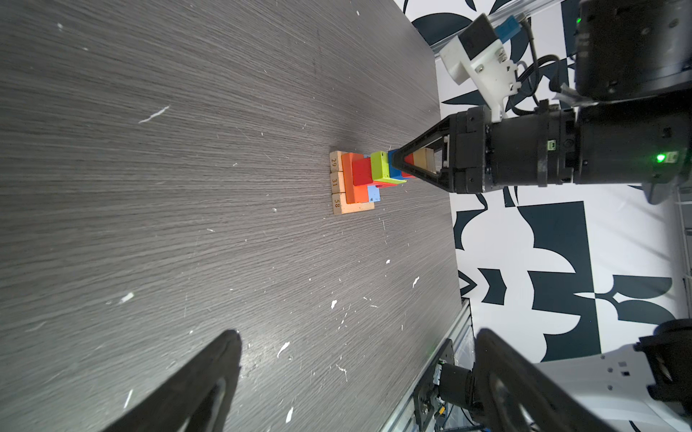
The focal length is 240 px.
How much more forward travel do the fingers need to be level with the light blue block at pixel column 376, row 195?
0.243 m
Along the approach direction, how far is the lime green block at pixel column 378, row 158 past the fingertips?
0.202 m
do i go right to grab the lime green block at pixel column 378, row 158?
yep
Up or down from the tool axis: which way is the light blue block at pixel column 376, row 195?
down
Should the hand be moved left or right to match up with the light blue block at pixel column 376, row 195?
right
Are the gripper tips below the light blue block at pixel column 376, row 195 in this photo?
yep
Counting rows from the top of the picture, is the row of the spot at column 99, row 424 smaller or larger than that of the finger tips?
larger
